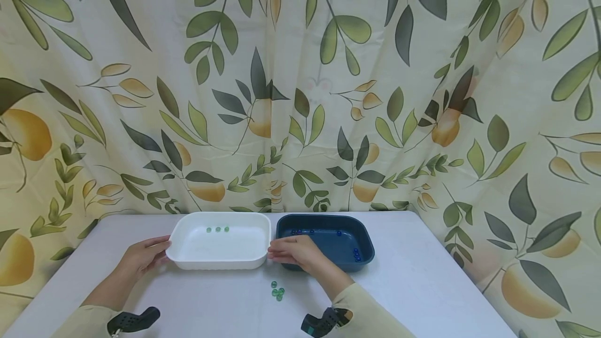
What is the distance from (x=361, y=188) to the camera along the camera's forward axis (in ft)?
2.30

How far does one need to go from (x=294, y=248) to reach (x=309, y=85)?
0.39 metres

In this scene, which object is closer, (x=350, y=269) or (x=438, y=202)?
(x=350, y=269)

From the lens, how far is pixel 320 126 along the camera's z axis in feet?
1.83

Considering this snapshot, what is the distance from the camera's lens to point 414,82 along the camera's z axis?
52.0 cm

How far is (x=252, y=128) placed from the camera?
1.834ft

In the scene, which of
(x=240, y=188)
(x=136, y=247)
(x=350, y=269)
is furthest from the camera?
(x=240, y=188)

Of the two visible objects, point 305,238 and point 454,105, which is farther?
point 454,105

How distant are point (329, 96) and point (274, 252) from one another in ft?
1.34

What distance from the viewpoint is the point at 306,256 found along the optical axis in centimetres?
41.7

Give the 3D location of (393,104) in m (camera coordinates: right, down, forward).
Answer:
(0.252, -0.176, 0.555)

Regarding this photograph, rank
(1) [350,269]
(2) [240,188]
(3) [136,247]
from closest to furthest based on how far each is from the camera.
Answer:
(3) [136,247] < (1) [350,269] < (2) [240,188]

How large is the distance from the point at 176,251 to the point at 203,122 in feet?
1.14

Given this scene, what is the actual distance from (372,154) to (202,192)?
0.50 meters

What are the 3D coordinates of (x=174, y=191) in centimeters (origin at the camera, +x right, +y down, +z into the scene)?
(-34.5, 7.4, 66.8)

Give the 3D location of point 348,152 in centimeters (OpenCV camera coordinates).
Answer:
(15.2, -4.8, 59.3)

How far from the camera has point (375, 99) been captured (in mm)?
544

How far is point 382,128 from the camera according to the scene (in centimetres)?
58.8

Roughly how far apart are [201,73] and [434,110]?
57.3 cm

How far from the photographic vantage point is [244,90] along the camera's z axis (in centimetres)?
49.2

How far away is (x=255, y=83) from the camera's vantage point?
495 millimetres

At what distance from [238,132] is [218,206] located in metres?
0.29

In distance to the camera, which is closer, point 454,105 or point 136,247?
point 136,247
